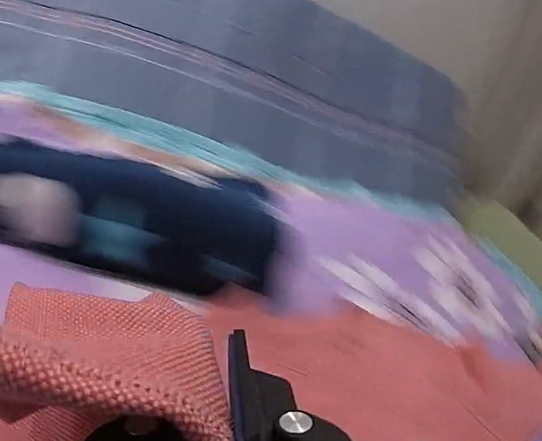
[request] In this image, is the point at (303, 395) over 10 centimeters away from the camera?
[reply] yes
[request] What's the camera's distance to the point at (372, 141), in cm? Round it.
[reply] 111 centimeters
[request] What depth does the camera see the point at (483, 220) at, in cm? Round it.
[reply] 126 centimeters
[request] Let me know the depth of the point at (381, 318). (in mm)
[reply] 415 millimeters
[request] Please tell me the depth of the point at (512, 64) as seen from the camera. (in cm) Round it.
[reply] 142 centimeters
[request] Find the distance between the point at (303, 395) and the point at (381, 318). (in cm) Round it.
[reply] 16 centimeters
